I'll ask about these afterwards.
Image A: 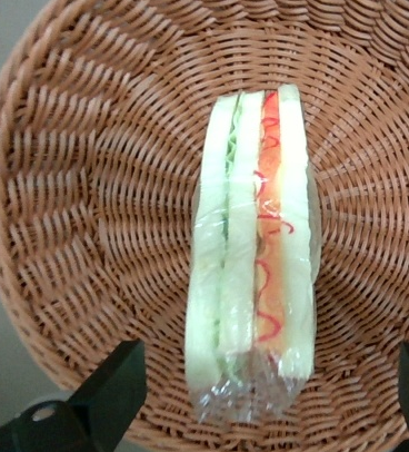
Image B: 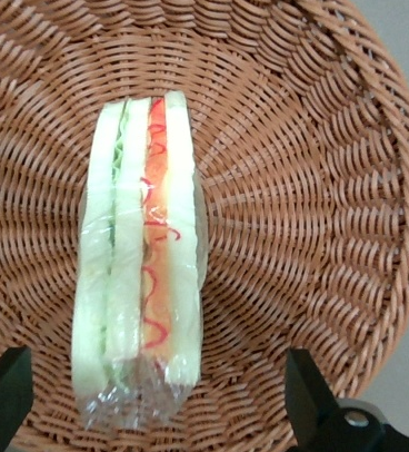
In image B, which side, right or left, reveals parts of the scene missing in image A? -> Right.
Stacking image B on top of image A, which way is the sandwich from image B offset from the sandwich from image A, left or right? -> Left.
